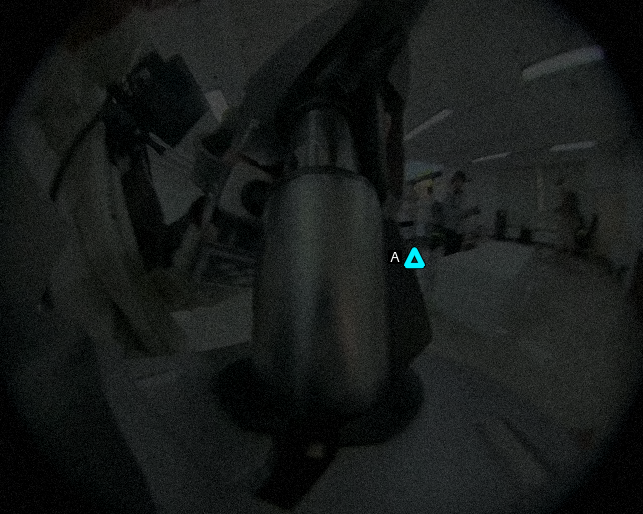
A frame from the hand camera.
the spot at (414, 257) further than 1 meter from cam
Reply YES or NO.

YES

